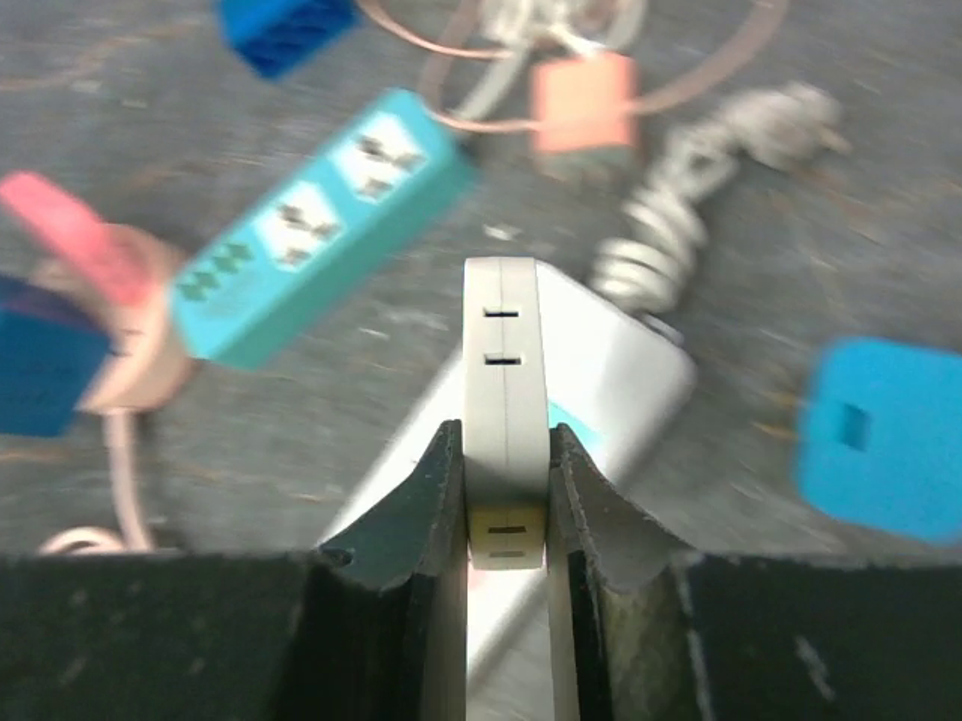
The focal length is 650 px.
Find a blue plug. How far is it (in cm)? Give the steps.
Location: (899, 436)
Opposite edges: (879, 529), (920, 346)
Apparent span = √((920 − 879)² + (529 − 346)²) = 188 px
Real span ≈ 6.5 cm
Depth = focal length × real span / apparent span = 650 × 6.5 / 188 = 22.5 cm
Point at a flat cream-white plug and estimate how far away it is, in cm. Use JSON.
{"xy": [504, 361], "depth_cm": 12.9}
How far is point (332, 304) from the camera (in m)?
0.323
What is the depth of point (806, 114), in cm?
24.9
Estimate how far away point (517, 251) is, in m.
0.300
